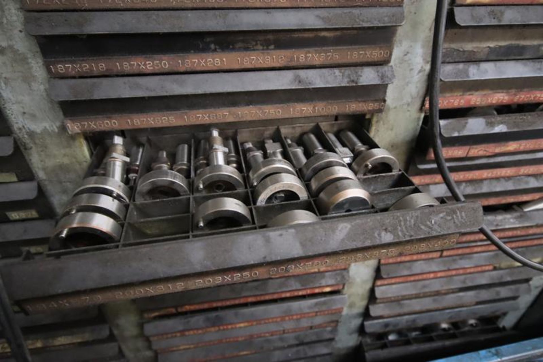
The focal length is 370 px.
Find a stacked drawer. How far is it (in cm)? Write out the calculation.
Location: (248, 319)
Edge pixels: (144, 331), (342, 308)
Size in the image = sqrt((342 - 144)^2 + (331 - 308)^2) = 199 px
Actual size ≈ 40.0 cm
Depth = focal length * actual size / size in the image = 370 * 40.0 / 199 = 74.4 cm
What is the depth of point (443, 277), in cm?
79.9
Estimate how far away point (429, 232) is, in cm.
40.5
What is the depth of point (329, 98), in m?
0.519
